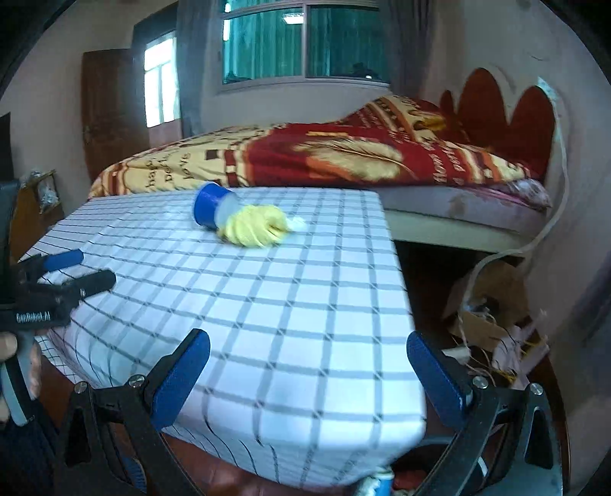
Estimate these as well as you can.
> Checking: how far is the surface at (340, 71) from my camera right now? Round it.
155 cm
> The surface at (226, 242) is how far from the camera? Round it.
36 cm
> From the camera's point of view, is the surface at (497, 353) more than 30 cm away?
Yes
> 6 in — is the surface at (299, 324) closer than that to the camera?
No
